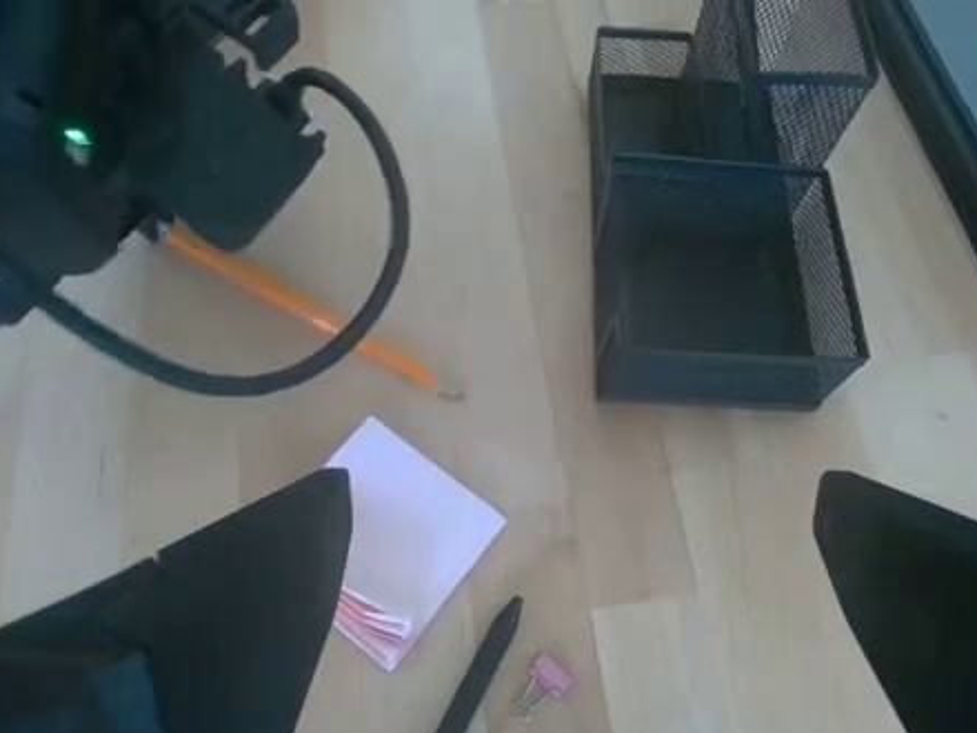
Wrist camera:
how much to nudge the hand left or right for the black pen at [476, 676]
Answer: Left by 2.2 centimeters.
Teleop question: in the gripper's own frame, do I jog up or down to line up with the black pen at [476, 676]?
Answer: Down.
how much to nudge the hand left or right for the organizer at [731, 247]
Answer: Right by 10.6 centimeters.
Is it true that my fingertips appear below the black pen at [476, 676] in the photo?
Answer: No.
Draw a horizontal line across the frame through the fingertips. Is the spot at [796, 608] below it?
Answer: Yes.
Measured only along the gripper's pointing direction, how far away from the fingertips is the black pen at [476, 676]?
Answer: Roughly 12.5 centimeters.
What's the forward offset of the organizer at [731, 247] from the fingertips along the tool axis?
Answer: Roughly 28.1 centimeters.
